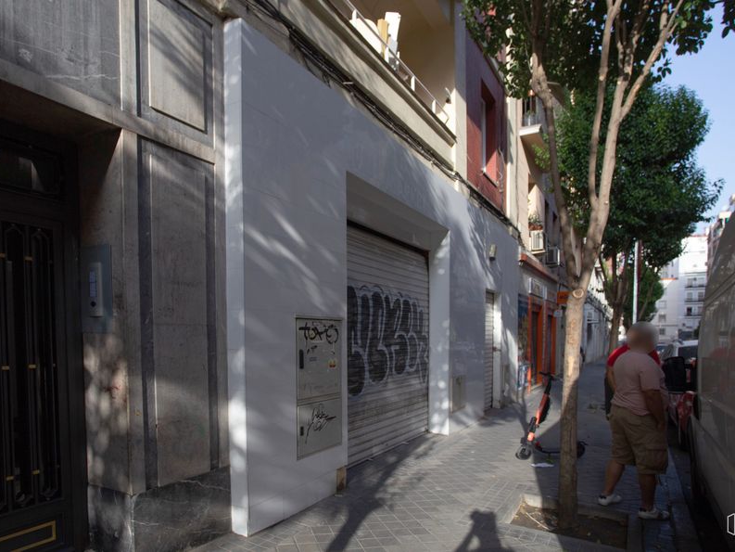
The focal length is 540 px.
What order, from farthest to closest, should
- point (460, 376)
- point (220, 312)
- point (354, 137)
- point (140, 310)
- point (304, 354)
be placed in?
point (460, 376), point (354, 137), point (304, 354), point (220, 312), point (140, 310)

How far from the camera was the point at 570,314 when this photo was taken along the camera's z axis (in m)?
5.13

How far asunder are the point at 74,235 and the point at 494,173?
1029 centimetres

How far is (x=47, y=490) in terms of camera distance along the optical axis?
3.48 m

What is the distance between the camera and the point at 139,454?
3.52 m

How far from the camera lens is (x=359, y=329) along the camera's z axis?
6.80 meters

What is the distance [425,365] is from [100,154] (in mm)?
6313

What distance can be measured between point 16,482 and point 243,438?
1.50 metres

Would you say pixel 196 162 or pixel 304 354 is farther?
pixel 304 354

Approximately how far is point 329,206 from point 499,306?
24.8 feet

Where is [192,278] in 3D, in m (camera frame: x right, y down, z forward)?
(-1.31, 0.02, 3.99)

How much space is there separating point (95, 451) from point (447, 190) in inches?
267

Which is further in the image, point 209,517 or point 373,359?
point 373,359

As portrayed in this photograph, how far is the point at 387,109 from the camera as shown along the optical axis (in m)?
7.19

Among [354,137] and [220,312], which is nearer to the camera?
[220,312]

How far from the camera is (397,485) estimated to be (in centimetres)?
587

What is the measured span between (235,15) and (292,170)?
1.34m

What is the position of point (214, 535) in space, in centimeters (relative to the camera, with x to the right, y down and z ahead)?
(-117, 198, 407)

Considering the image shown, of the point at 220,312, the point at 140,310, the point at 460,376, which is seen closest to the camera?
the point at 140,310

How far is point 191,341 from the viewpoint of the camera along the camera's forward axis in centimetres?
396

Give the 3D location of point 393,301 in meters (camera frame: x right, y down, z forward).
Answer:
(0.37, 0.37, 7.73)

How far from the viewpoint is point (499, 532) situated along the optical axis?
15.2 ft

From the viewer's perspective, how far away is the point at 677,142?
12.9m
